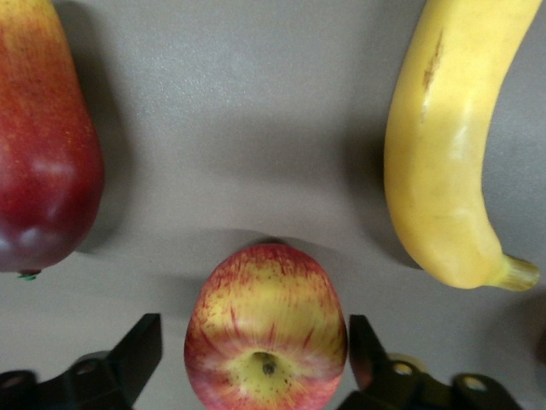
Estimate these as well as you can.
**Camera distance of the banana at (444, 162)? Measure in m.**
0.131 m

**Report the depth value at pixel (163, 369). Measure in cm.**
20.6 cm

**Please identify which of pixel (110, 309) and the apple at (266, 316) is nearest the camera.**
the apple at (266, 316)

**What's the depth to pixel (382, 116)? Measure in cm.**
16.4 cm

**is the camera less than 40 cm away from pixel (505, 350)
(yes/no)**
yes

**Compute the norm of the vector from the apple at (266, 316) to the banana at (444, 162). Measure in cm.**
9.2 cm

